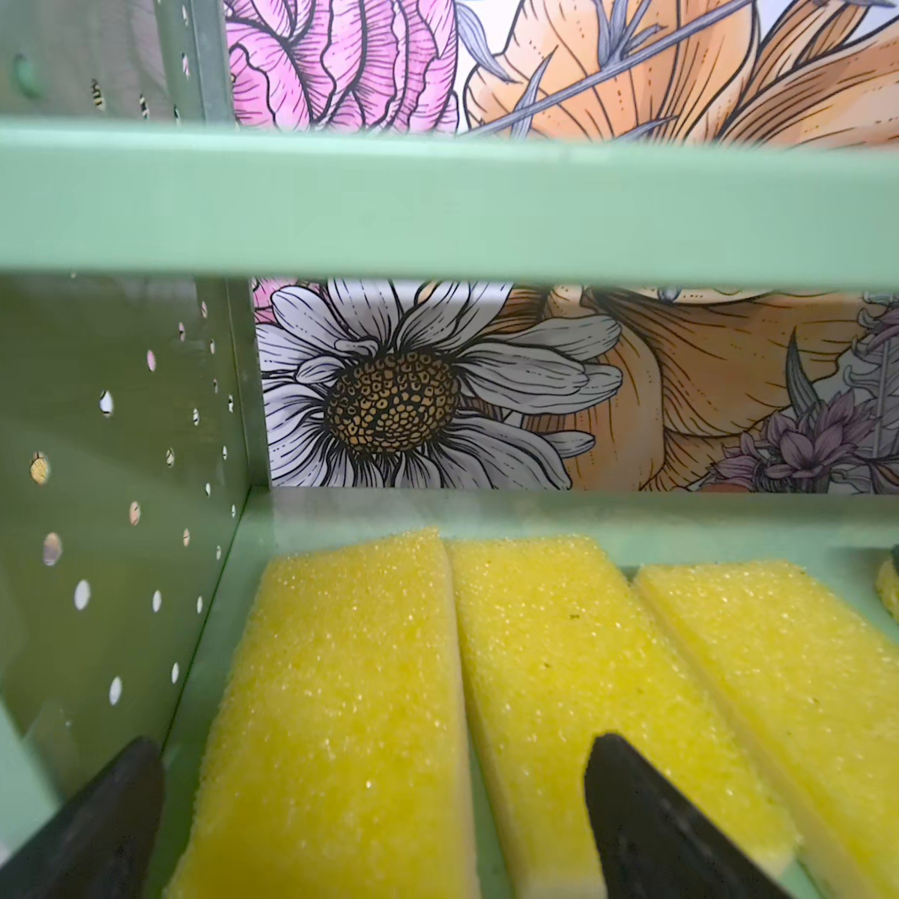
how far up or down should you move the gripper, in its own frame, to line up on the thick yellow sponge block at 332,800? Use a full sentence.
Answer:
The up/down move of the end effector in its own frame that lines it up with the thick yellow sponge block at 332,800 is 2.8 cm down.
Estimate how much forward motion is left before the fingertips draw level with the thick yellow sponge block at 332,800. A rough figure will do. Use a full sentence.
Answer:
In the gripper's forward direction, the gap from the tips to the thick yellow sponge block at 332,800 measures 1 centimetre.
